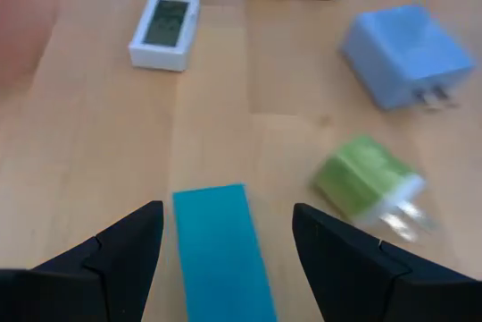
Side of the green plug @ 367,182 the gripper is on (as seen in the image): left
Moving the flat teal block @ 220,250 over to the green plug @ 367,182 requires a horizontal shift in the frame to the right.
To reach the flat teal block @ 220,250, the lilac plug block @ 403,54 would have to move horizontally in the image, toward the left.
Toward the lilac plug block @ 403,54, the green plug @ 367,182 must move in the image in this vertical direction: up.
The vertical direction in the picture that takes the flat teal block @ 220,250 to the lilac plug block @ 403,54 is up.
